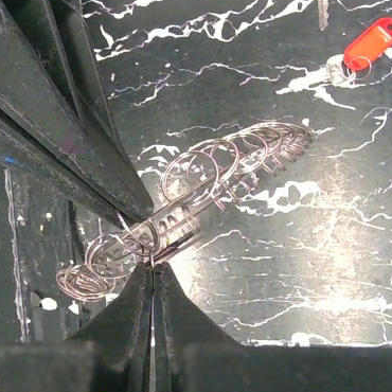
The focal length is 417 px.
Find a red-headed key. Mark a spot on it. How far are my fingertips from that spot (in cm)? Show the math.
Where the fingertips would meet: pixel (154, 272), depth ~ 14.9 cm
Red-headed key: pixel (370, 41), depth ~ 33.1 cm
Ahead = object depth - fingertip depth = 33.1 - 14.9 = 18.2 cm
Right of the fingertips ~ 17.2 cm
Down from the fingertips ~ -16.1 cm
Distance = sqrt(ahead**2 + right**2 + down**2) = sqrt(18.2**2 + 17.2**2 + (-16.1)**2) = 29.8 cm
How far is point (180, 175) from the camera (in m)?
0.38
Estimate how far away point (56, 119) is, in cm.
11.3
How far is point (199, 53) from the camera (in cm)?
37.2
